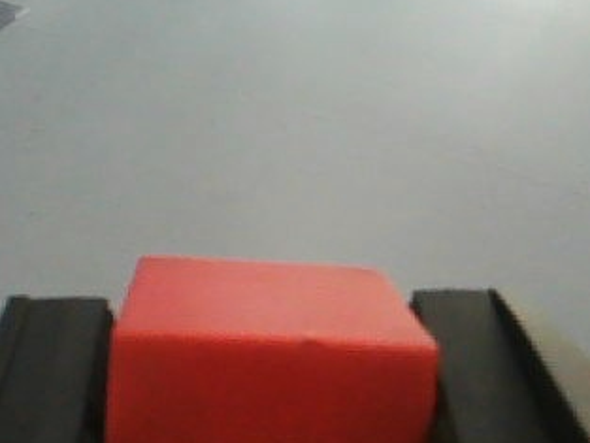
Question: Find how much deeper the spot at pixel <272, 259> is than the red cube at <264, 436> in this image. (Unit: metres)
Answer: around 1.45 meters

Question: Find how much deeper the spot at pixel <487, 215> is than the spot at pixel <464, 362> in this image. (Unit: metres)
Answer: around 1.52 meters

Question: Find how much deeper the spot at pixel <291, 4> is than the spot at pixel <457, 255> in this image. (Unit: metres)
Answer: around 0.64 meters

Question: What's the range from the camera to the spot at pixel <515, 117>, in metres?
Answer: around 1.84 meters

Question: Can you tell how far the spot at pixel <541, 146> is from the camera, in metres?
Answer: around 1.78 meters

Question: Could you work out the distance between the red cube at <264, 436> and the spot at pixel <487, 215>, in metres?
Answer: around 1.56 meters

